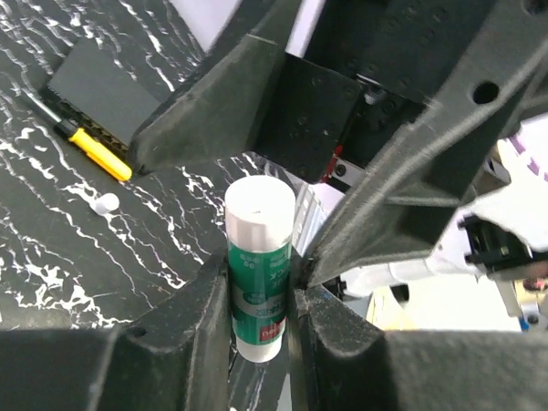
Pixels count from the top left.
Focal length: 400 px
Relative to the camera, the surface at (186, 104) sits at a depth of 14 cm.
Seen from the camera, the surface at (1, 89) lies at a depth of 40 cm.
The straight-line distance between the surface at (30, 150) and the surface at (255, 354) is 39 cm.
The distance between the camera and the surface at (464, 39) comes out to 15 cm.
